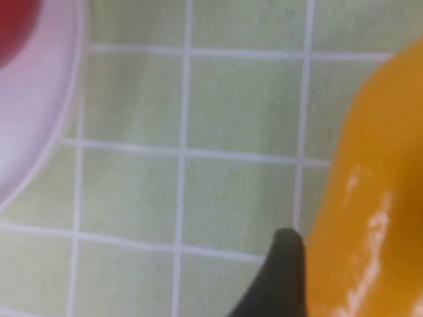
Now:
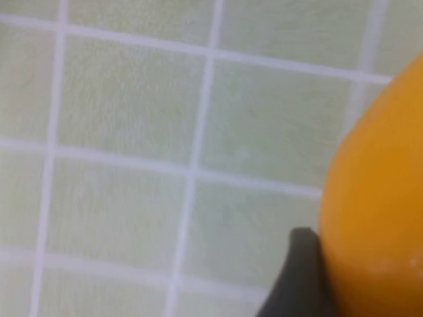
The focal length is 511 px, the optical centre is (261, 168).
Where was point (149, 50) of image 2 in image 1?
[256, 60]
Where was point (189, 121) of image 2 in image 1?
[292, 116]
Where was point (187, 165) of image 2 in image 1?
[292, 154]
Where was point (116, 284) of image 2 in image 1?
[240, 261]
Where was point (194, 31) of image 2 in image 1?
[291, 39]
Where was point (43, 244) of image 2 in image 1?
[180, 230]
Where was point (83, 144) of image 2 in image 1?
[207, 144]
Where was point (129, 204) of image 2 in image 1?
[247, 191]
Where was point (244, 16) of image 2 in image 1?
[332, 21]
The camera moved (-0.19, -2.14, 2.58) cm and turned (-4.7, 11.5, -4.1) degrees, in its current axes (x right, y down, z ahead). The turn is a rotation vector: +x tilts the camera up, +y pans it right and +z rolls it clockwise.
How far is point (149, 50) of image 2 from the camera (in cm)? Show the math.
Same point in image 1: (256, 60)
Lens distortion: small
Corrected for the turn = (256, 60) rotated by (4.7, -11.5, 4.1) degrees = (160, 9)
Shift in y = 9 − 50 = -41 px
Pixels from centre = 9 − 168 = -159 px
Depth = (focal length × move down − pixels from centre × move ahead) / shift = (511 × (-2.14) − (-159) × 2.58) / (-41) = (-1093.54 − (-410.22)) / (-41) = -683.32 / (-41) = 16.7 cm
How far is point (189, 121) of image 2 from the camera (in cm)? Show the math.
Same point in image 1: (292, 116)
Lens distortion: small
Corrected for the turn = (292, 116) rotated by (4.7, -11.5, 4.1) degrees = (194, 71)
Shift in y = 71 − 121 = -50 px
Pixels from centre = 71 − 168 = -97 px
Depth = (focal length × move down − pixels from centre × move ahead) / shift = (511 × (-2.14) − (-97) × 2.58) / (-50) = (-1093.54 − (-250.26)) / (-50) = -843.28 / (-50) = 16.9 cm
